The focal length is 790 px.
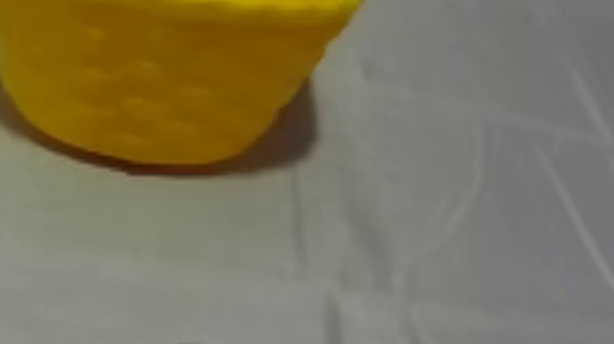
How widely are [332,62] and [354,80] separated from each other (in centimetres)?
1.9

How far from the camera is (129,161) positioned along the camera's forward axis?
0.378 meters

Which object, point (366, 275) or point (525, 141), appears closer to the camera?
point (366, 275)

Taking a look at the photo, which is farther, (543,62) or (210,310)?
(543,62)

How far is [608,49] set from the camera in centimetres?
65.7

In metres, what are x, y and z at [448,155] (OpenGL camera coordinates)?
(0.083, 0.010, -0.461)

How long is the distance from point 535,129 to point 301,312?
0.825 feet

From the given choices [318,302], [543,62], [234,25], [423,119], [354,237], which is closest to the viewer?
[234,25]

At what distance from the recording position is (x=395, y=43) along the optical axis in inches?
21.22

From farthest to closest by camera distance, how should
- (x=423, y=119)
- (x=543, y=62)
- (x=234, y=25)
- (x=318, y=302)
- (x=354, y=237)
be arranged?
(x=543, y=62), (x=423, y=119), (x=354, y=237), (x=318, y=302), (x=234, y=25)

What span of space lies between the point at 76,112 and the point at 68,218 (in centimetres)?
4.8

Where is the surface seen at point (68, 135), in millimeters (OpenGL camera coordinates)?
(-112, 18, -360)

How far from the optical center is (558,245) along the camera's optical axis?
17.14 inches

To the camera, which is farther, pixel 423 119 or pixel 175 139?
pixel 423 119

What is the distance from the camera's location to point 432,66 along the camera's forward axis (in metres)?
0.531

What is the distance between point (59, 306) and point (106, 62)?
0.341 ft

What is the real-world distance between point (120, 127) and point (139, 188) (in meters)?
0.032

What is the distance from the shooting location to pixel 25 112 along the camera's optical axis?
14.22 inches

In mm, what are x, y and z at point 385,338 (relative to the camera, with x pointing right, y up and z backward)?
(35, -73, -345)

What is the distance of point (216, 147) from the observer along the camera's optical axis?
0.377m

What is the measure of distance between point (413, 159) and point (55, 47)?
21.5 centimetres

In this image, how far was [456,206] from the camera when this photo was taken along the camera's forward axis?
43.0cm

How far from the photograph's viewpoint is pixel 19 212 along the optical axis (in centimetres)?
33.4
